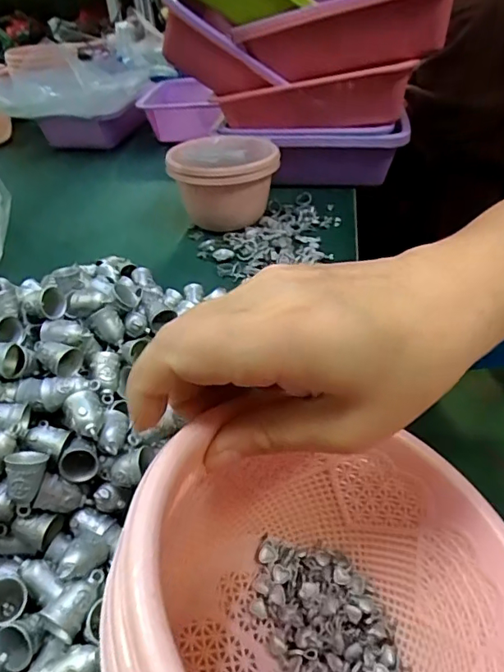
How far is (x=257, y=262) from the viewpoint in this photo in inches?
24.53

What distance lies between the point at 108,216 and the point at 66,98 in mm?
302

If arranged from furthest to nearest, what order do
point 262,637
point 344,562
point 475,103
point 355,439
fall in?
point 475,103, point 344,562, point 262,637, point 355,439

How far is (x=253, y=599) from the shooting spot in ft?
0.756

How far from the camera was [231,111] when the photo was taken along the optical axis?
29.88 inches

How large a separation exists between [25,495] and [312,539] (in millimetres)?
179

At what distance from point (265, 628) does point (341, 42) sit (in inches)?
25.66

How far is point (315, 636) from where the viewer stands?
0.716 ft

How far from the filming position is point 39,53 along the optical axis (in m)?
1.060

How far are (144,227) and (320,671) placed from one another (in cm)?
62.7

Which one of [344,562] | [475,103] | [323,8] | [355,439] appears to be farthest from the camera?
[475,103]

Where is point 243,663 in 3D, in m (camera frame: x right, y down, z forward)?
(-0.004, 0.137, 0.209)

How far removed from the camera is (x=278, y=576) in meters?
0.237

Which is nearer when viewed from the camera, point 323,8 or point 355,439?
point 355,439

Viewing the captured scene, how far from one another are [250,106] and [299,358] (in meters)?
0.675

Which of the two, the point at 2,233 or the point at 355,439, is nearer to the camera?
the point at 355,439

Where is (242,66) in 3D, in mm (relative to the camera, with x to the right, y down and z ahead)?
(-13, -376, 697)

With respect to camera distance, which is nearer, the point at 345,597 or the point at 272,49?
the point at 345,597

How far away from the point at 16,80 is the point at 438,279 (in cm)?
118.9

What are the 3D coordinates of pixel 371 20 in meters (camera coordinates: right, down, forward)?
(0.143, -0.378, 0.598)

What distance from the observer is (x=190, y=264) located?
65.3 centimetres

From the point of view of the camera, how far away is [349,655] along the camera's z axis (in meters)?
0.217

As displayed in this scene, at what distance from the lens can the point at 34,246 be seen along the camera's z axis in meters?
0.715
